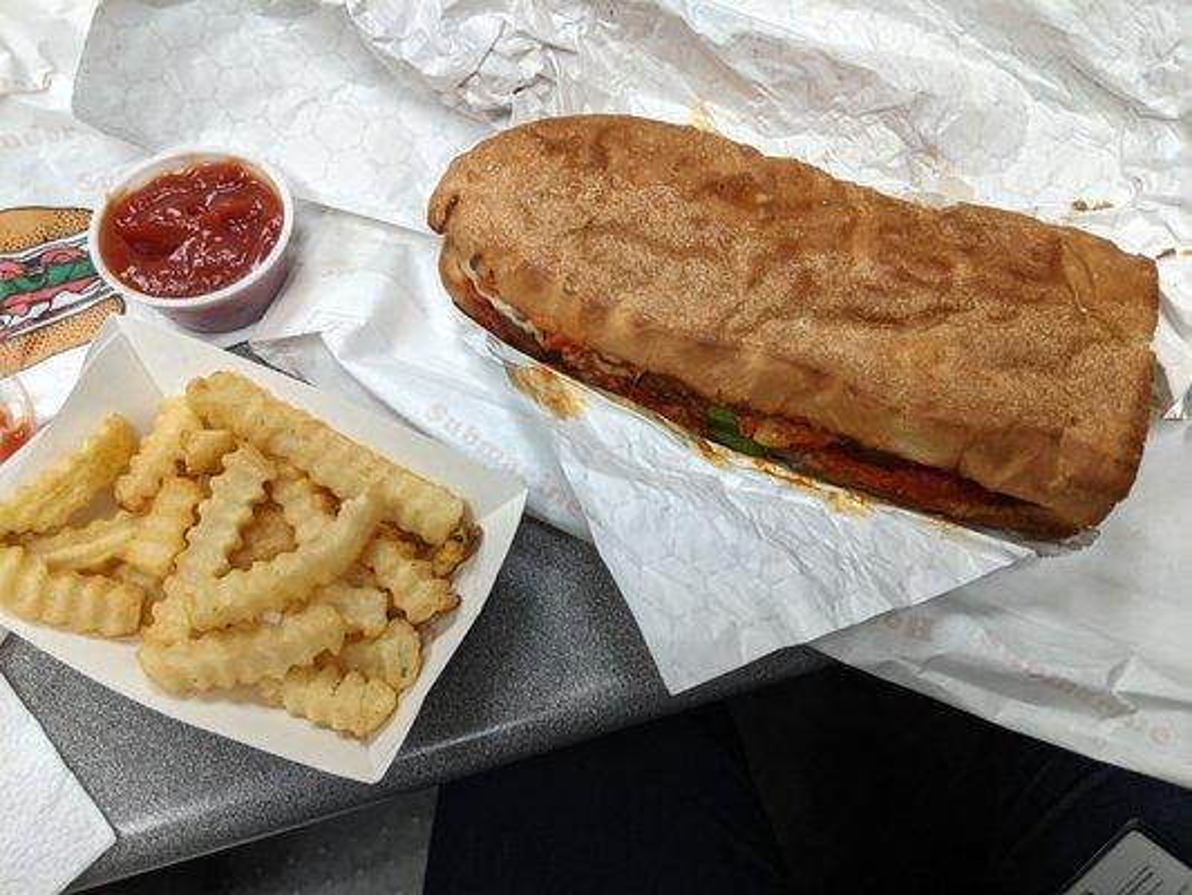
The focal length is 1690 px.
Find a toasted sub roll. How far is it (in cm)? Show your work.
Location: (812, 312)
Edge pixels: (437, 198), (1141, 419)
Apparent size = √((1141 − 437)² + (419 − 198)²) = 738 px
True size ≈ 22.0 cm
Distance from the camera = focal length × true size ÷ apparent size = 1690 × 22.0 ÷ 738 = 50.4 cm
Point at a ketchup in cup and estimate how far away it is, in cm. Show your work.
Location: (195, 238)
Edge pixels: (90, 231), (287, 242)
Apparent size = √((287 − 90)² + (242 − 231)²) = 197 px
True size ≈ 6.3 cm
Distance from the camera = focal length × true size ÷ apparent size = 1690 × 6.3 ÷ 197 = 54.0 cm
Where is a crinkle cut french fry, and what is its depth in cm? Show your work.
Location: (325, 453)
Edge pixels: (193, 381), (457, 524)
Apparent size = √((457 − 193)² + (524 − 381)²) = 300 px
True size ≈ 8.5 cm
Distance from the camera = focal length × true size ÷ apparent size = 1690 × 8.5 ÷ 300 = 47.9 cm
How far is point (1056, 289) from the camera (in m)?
0.50
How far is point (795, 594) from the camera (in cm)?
48.9
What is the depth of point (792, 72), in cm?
56.4
